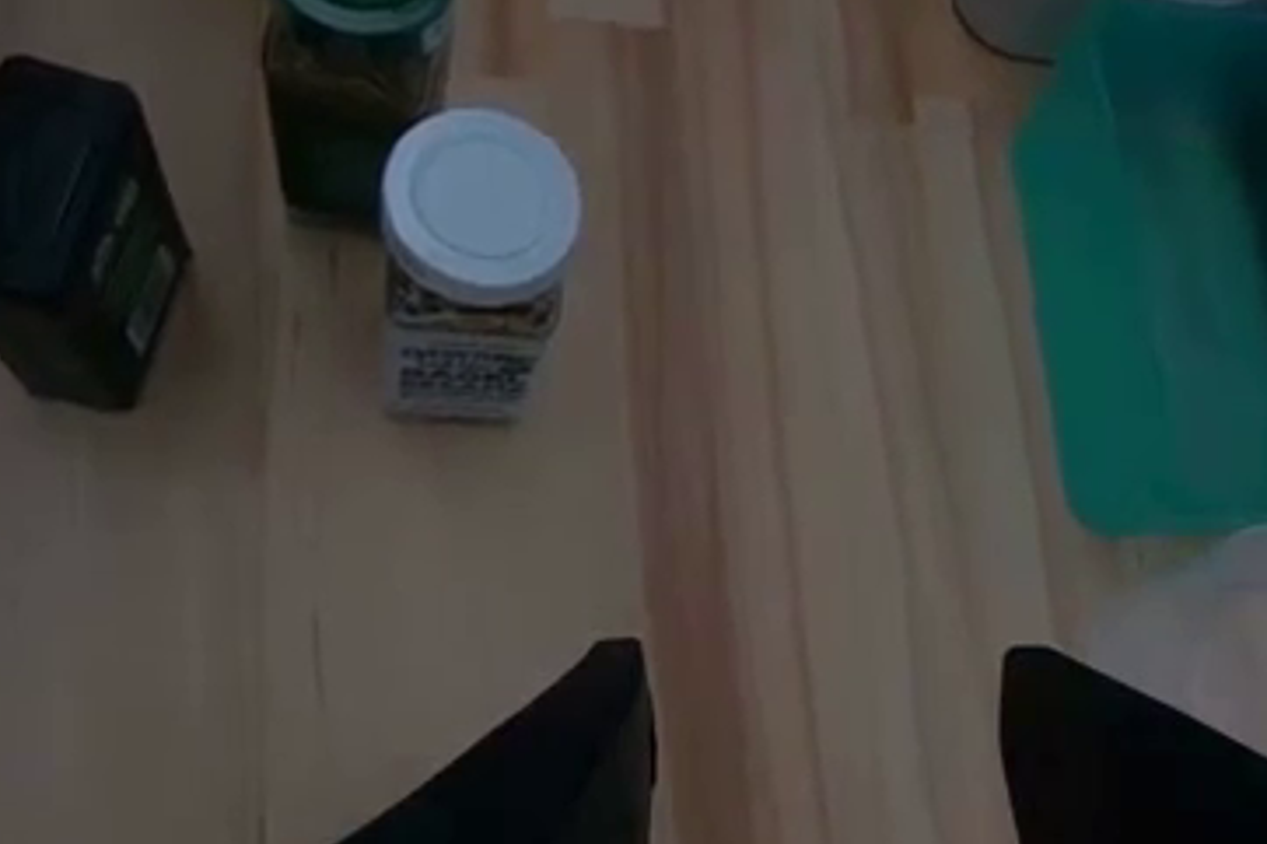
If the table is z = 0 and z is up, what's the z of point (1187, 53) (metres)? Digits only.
0.041
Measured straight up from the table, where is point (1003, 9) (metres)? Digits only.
0.022
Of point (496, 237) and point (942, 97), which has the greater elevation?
point (496, 237)
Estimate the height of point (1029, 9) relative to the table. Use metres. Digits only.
0.030
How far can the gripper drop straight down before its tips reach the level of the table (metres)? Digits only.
0.242
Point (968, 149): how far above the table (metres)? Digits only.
0.000
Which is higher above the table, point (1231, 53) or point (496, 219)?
point (496, 219)
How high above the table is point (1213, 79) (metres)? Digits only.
0.031
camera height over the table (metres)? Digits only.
0.344
